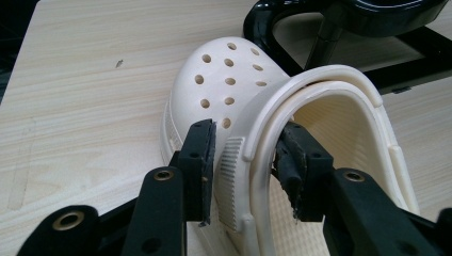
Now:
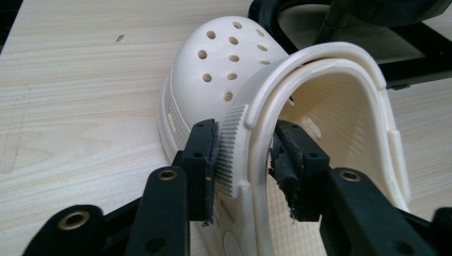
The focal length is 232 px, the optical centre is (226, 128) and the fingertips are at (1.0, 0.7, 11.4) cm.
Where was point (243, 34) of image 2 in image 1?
[238, 55]
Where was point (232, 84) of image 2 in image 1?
[230, 110]
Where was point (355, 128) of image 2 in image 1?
[356, 145]
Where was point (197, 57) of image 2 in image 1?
[194, 82]
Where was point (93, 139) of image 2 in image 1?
[98, 168]
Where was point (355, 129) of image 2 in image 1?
[356, 146]
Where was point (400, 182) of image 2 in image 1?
[406, 199]
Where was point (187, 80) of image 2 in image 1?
[185, 107]
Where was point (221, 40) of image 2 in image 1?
[216, 62]
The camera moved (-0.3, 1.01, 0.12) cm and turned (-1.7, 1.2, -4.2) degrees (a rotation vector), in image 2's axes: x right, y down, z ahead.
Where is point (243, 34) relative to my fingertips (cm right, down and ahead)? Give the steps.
Match in image 1: (238, 55)
Lens distortion: small
Without the rotation = (238, 55) rotated by (1.7, -1.2, 4.2) degrees = (239, 48)
Parallax in y = 48 − 34 = 14 px
Pixels from centre = 48 − 128 = -80 px
Depth = (focal length × move down − pixels from centre × move ahead) / parallax = (232 × 1.01 − (-80) × 0.12) / 14 = (234.32 − (-9.6)) / 14 = 243.92 / 14 = 17.4 cm
Right of the camera = (x − centre x) × depth / focal length = (243 − 226) × 17.4 / 232 = 1.3 cm
Down from the camera = (y − centre y) × depth / focal length = (34 − 128) × 17.4 / 232 = -7.0 cm
From the fingertips = (right, down, depth) − fingertips = (1.3, -7.0, 17.4) − (1.0, 0.7, 11.4) = (0.3, -7.7, 6.0) cm
Is that point where the fingertips would close? no
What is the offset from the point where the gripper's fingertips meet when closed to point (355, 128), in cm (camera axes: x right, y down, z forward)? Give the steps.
Match in image 1: (356, 145)
Lens distortion: small
Without the rotation = (356, 145) rotated by (1.7, -1.2, 4.2) degrees = (348, 147)
Parallax in y = 147 − 128 = 19 px
Pixels from centre = 147 − 128 = 19 px
Depth = (focal length × move down − pixels from centre × move ahead) / parallax = (232 × 1.01 − 19 × 0.12) / 19 = (234.32 − 2.28) / 19 = 232.04 / 19 = 12.2 cm
Right of the camera = (x − centre x) × depth / focal length = (355 − 226) × 12.2 / 232 = 6.8 cm
Down from the camera = (y − centre y) × depth / focal length = (128 − 128) × 12.2 / 232 = 0.0 cm
From the fingertips = (right, down, depth) − fingertips = (6.8, 0.0, 12.2) − (1.0, 0.7, 11.4) = (5.8, -0.7, 0.8) cm
Is that point where the fingertips would close? no
